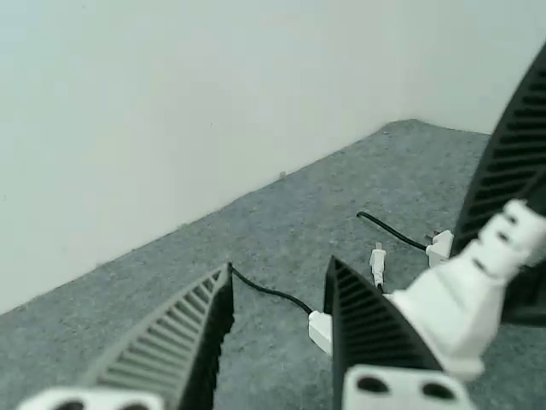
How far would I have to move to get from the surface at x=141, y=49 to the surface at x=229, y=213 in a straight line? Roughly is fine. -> 250 mm
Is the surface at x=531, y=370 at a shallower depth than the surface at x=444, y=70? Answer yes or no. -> Yes
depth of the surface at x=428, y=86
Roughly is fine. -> 742 mm
